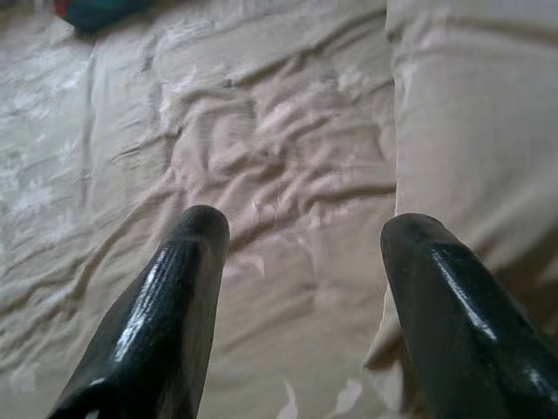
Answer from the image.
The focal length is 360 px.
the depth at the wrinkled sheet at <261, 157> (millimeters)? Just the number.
491
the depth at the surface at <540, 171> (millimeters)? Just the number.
247
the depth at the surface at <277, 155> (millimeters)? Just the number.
486
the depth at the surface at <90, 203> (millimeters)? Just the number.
523
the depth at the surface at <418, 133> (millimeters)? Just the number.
341
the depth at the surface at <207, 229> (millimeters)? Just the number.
86
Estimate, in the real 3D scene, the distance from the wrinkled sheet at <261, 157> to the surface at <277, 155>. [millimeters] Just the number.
24
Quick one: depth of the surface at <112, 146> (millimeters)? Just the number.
593
